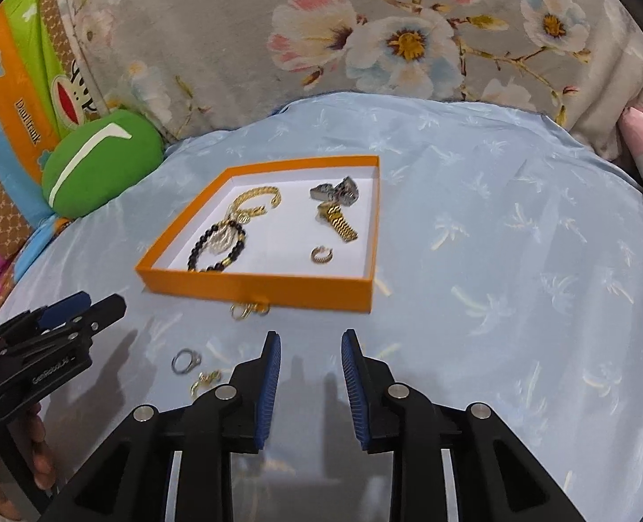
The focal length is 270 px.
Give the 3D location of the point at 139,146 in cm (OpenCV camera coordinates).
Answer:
(-43.4, -28.3, 51.8)

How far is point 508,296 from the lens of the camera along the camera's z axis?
169mm

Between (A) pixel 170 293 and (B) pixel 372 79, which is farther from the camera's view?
(B) pixel 372 79

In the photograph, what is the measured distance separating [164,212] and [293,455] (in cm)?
37.0

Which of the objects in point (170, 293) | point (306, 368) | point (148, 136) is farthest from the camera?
point (148, 136)

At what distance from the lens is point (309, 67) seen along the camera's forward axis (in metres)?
0.44

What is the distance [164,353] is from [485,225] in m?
0.30

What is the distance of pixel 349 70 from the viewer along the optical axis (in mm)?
433

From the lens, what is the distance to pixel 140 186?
1.548 ft

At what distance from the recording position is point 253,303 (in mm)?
201

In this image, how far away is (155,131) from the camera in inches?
22.02

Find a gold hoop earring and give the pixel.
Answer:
[322, 255]

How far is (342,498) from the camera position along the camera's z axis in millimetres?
96

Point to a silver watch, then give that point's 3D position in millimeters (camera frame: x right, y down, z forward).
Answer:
(338, 190), at (19, -77, 296)

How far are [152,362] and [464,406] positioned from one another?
0.698ft

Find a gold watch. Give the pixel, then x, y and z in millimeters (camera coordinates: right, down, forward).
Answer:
(338, 222), at (16, -36, 256)

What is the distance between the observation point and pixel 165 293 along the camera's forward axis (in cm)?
22.4

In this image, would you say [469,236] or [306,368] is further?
[469,236]

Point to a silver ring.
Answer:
[185, 361]

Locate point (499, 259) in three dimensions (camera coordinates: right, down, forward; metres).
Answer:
(0.149, -0.003, 0.196)

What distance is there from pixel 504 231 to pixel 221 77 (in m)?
0.58

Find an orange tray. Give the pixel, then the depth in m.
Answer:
[256, 287], 0.187 m
